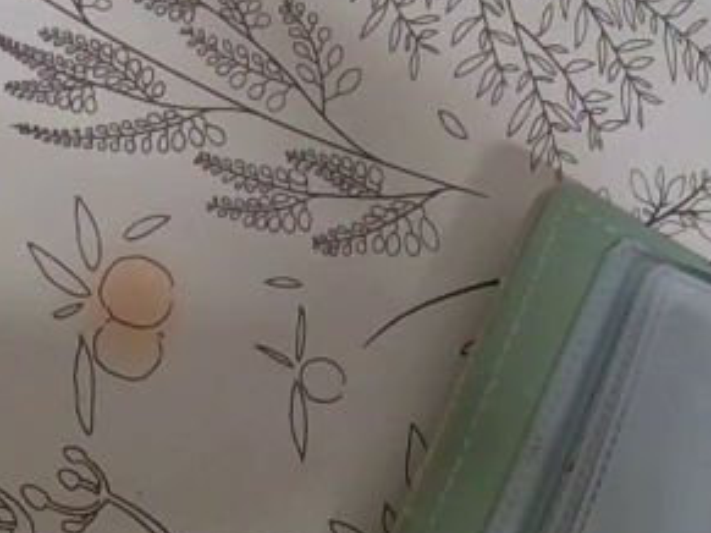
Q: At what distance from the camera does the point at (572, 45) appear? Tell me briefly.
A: 158 mm, roughly.
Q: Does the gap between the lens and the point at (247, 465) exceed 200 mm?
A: no
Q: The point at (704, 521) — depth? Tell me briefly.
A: Depth: 140 mm.
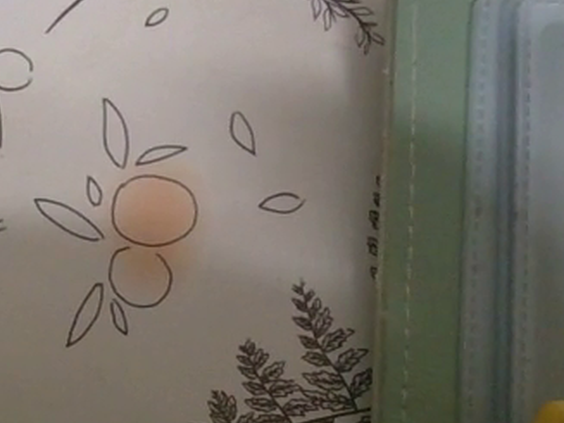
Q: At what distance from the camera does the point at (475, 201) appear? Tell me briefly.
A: 100 mm, roughly.
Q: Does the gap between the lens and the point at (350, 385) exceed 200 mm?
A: no
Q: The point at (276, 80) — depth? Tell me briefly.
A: Depth: 105 mm.
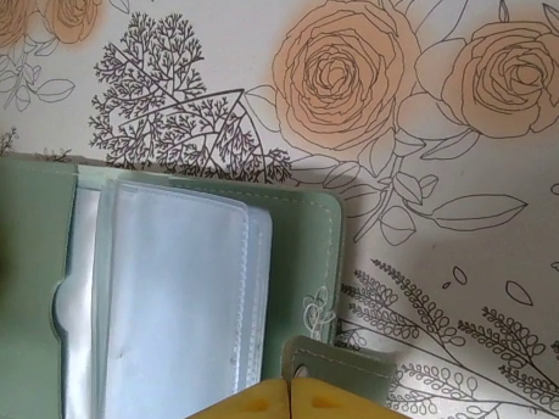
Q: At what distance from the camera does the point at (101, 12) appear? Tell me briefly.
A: 164 mm, roughly.
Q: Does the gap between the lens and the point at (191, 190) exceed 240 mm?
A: no
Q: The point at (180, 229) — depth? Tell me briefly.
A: Depth: 137 mm.
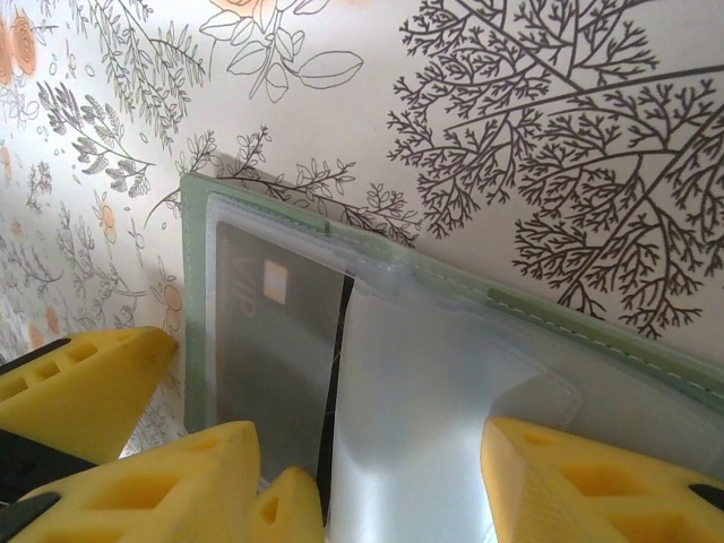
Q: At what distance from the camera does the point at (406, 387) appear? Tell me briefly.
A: 101 mm, roughly.
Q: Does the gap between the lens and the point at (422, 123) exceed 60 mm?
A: yes
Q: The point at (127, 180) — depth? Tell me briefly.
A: Depth: 182 mm.
